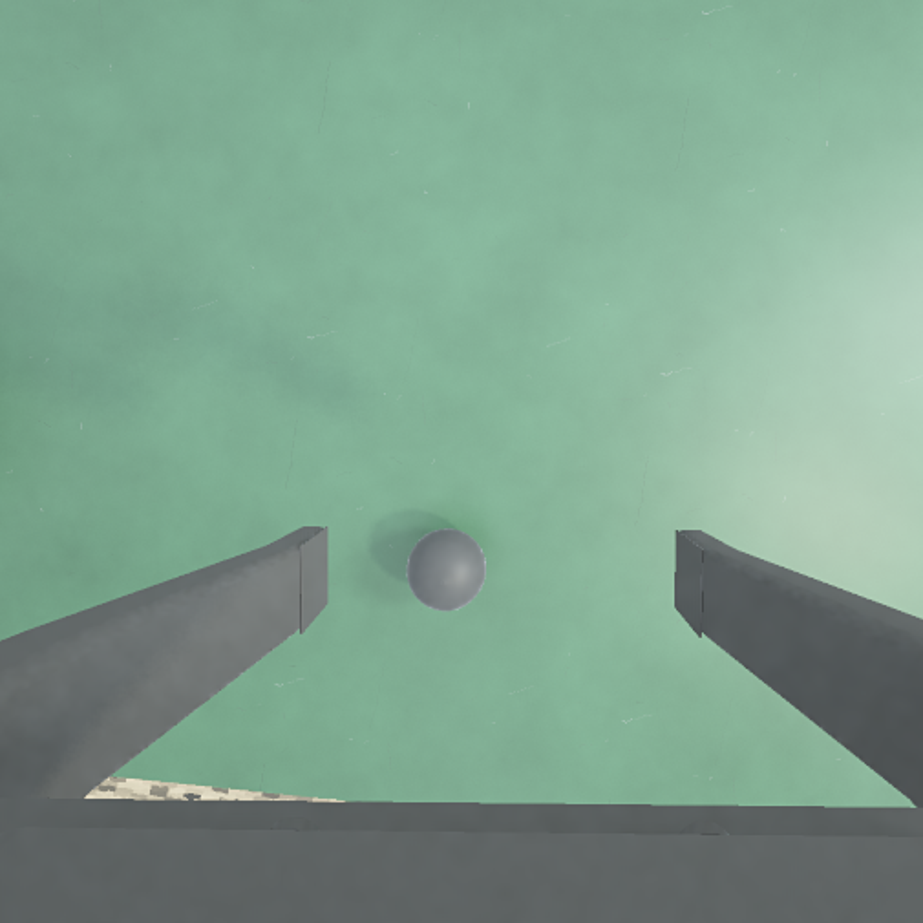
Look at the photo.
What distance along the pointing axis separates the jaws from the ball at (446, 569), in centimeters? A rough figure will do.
about 11 centimeters
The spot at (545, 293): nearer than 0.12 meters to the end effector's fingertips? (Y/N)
N
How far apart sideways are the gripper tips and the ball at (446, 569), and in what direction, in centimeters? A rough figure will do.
left: 3 centimeters
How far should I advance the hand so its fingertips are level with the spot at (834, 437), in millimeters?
about 154 millimeters
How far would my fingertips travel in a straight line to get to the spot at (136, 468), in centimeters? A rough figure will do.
about 26 centimeters
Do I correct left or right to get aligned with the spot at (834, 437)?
right
